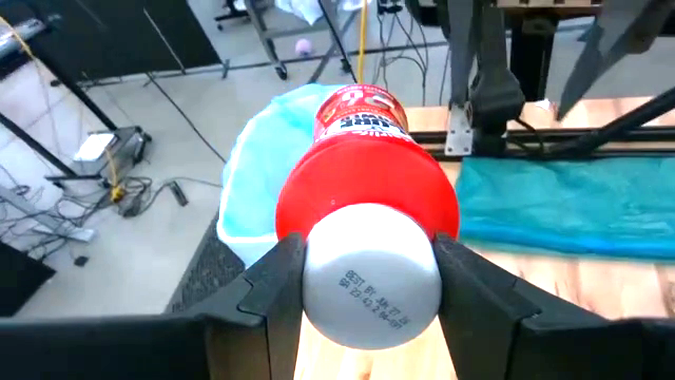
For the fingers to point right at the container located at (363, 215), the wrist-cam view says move up.
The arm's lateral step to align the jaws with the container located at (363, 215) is 4 mm left.
